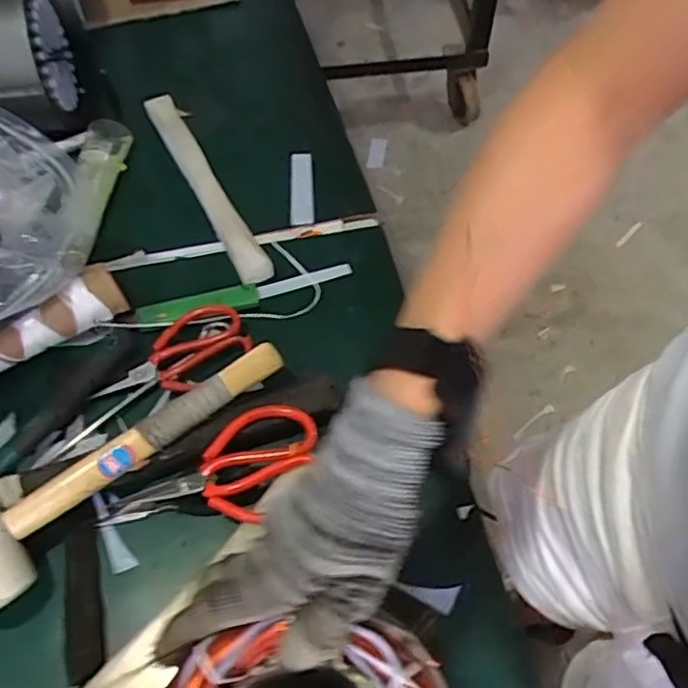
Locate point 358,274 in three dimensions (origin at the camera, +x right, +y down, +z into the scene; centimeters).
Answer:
(1.5, -6.9, 63.0)

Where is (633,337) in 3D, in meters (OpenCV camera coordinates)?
(0.646, -0.014, 1.403)

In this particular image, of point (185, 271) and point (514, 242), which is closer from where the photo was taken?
point (514, 242)

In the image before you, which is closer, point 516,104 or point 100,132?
point 516,104

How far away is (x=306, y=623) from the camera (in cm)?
28.7

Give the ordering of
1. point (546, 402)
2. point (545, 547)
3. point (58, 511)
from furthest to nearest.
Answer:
point (546, 402) > point (545, 547) > point (58, 511)

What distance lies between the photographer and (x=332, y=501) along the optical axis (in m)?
0.293

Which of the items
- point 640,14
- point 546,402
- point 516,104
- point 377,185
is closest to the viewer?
point 640,14

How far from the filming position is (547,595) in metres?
0.546

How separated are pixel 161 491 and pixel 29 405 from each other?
18.3 centimetres

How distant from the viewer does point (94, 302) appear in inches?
22.50

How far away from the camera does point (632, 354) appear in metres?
1.401

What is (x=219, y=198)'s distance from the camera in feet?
2.139

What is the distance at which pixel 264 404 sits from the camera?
1.731 feet

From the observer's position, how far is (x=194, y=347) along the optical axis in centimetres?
57.2

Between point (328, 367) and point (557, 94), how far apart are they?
344 mm

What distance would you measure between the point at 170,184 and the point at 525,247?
1.579 feet

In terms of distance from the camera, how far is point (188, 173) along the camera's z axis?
68.2 cm

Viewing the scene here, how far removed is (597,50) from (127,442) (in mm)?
412

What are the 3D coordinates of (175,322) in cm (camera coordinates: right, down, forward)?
(-15.8, -2.0, 58.9)

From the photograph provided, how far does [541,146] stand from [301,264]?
1.151 ft

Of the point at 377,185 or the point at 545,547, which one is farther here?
the point at 377,185

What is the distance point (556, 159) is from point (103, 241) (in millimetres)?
492
